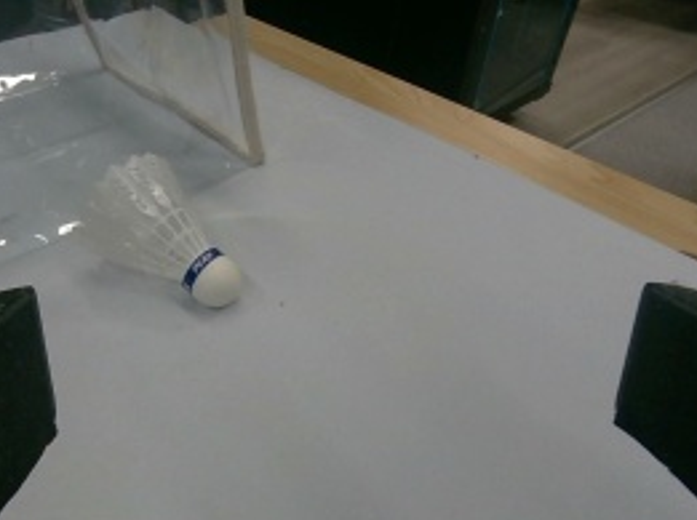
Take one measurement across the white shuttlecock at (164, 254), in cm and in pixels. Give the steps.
Actual size ~ 7.5 cm
Endpoints: (107, 172), (198, 303)
Size in pixels = sqrt((198 - 107)**2 + (303 - 172)**2) = 160 px
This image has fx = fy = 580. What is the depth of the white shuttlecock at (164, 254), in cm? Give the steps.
Distance = focal length * actual size / size in pixels = 580 * 7.5 / 160 = 27.2 cm
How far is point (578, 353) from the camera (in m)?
0.275
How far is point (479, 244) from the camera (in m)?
0.333
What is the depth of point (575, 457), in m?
0.235
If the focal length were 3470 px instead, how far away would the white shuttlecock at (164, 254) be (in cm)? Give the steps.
Distance = focal length * actual size / size in pixels = 3470 * 7.5 / 160 = 162.7 cm
